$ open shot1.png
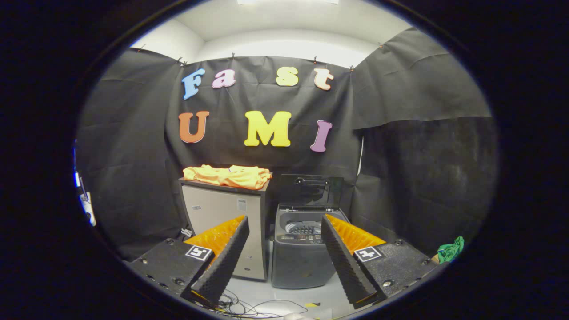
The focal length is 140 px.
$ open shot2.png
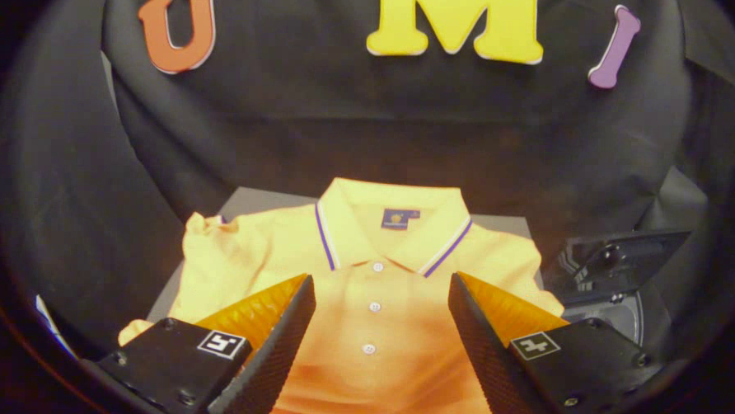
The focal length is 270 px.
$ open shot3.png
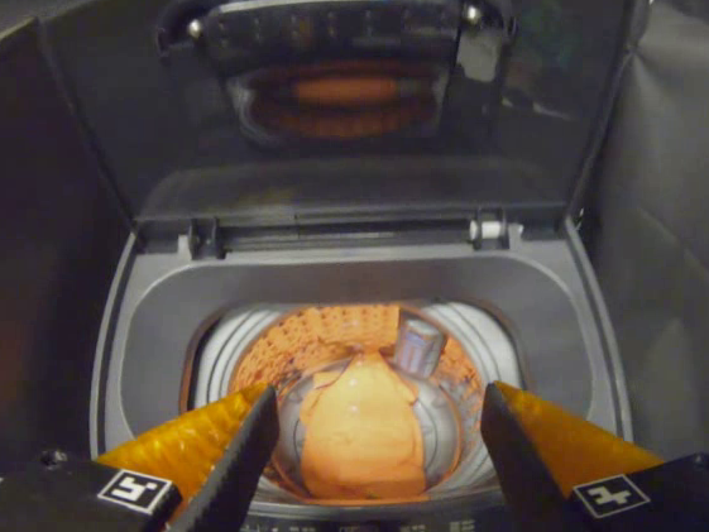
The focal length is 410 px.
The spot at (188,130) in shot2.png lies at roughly 23.8 inches from the camera.
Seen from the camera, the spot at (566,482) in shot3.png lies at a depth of 3.1 inches.
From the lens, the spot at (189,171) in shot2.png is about 28.5 inches away.
